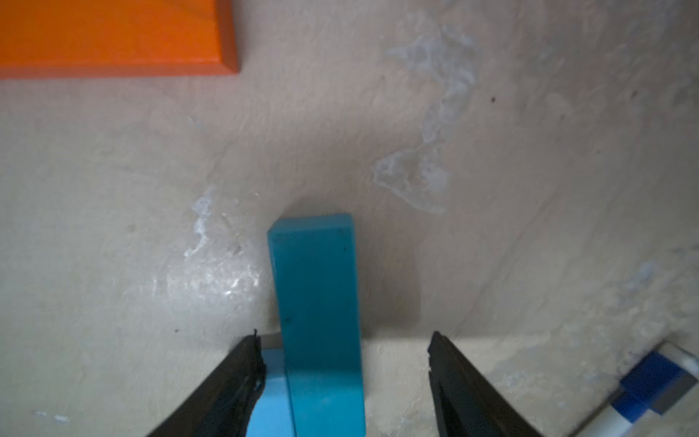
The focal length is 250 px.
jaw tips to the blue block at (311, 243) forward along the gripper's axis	7mm
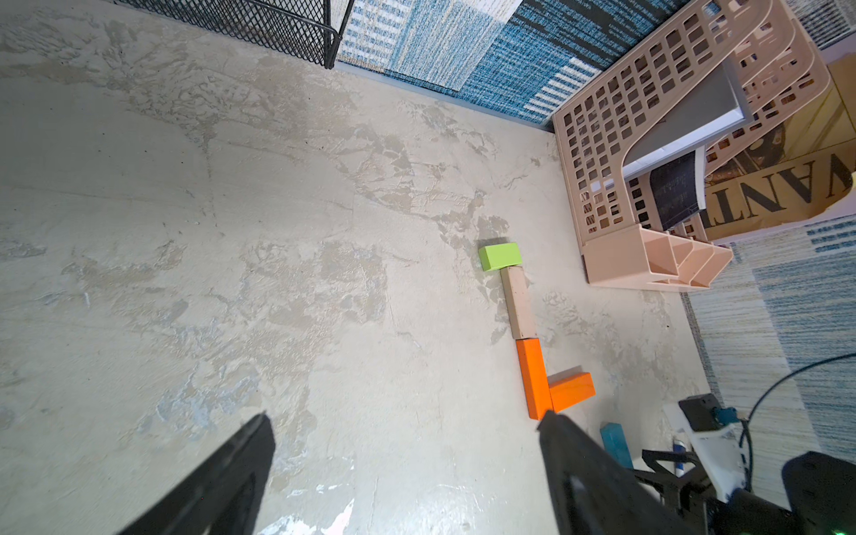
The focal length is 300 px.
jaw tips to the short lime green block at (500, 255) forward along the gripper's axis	296mm
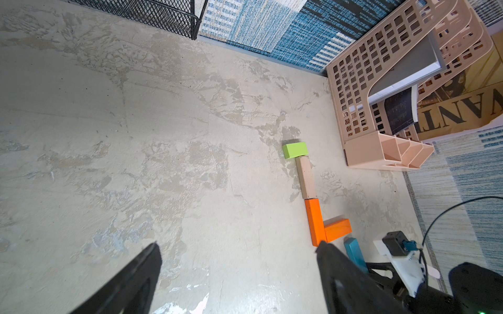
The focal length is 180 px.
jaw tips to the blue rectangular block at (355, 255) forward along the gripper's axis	199mm
